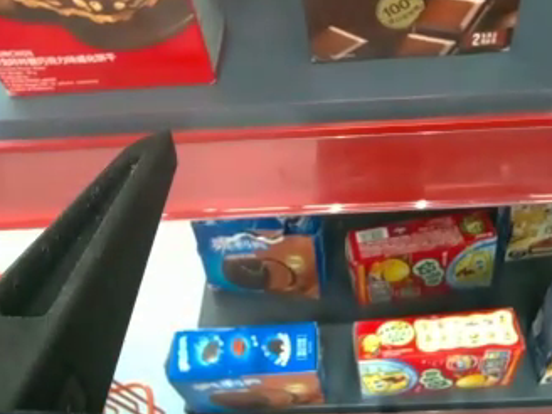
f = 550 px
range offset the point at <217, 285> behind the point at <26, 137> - 15.4 inches
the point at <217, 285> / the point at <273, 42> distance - 16.7 inches
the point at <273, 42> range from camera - 10.1 inches
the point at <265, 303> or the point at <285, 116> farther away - The point at <265, 303>
